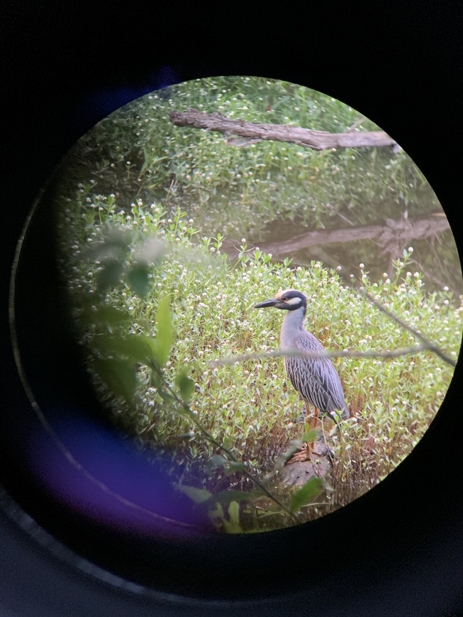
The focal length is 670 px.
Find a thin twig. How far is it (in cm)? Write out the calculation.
Pixel: (409, 329)
Edge pixels: (358, 288), (455, 366)
Size in the image = √((455 - 358)² + (366 - 288)²) = 124 px
Physical size ≈ 44.1 cm
Depth = focal length × physical size / size in the image = 670 × 44.1 / 124 = 238.3 cm
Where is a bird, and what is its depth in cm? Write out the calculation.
Pixel: (307, 368)
Edge pixels: (284, 292), (318, 453)
Size in the image = √((318 - 284)² + (453 - 292)²) = 165 px
Physical size ≈ 59.1 cm
Depth = focal length × physical size / size in the image = 670 × 59.1 / 165 = 240.0 cm
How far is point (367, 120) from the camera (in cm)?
229.9
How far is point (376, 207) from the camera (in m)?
2.380
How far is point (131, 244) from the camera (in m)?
2.406
